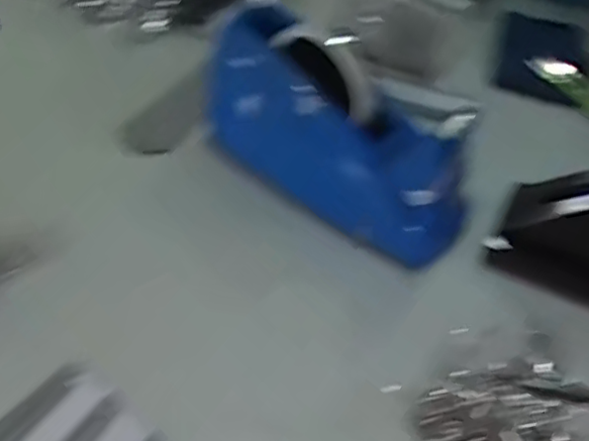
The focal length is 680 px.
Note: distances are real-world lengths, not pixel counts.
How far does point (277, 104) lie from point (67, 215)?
10.24 inches

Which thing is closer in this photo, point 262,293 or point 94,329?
point 262,293

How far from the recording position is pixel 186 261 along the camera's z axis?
0.593m

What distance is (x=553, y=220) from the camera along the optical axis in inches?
17.66

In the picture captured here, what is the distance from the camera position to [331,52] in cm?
44.0

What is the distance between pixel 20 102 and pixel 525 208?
0.451 m

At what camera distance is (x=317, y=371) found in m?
0.555

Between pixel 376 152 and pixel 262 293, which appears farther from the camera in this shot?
pixel 262 293

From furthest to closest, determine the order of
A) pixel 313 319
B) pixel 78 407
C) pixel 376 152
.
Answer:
pixel 313 319 > pixel 376 152 > pixel 78 407

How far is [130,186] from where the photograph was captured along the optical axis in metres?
0.597

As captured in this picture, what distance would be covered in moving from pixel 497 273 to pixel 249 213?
0.194 m

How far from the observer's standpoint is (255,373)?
59.2 centimetres

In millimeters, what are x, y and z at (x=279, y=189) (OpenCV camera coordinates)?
(-11, -23, 510)

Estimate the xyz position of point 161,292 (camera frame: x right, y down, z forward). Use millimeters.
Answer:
(-119, 64, 613)

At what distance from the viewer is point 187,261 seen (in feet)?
1.945

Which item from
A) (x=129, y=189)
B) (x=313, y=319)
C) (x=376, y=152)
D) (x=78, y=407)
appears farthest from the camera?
(x=129, y=189)

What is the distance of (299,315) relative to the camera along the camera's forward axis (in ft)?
1.801

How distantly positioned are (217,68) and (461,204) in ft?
0.660

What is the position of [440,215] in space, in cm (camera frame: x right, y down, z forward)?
(9.8, -0.3, 45.5)

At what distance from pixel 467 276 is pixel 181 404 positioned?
306 mm

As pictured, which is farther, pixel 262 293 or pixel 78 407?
pixel 262 293

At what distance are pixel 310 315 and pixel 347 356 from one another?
43 mm

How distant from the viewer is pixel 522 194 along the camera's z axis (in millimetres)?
464
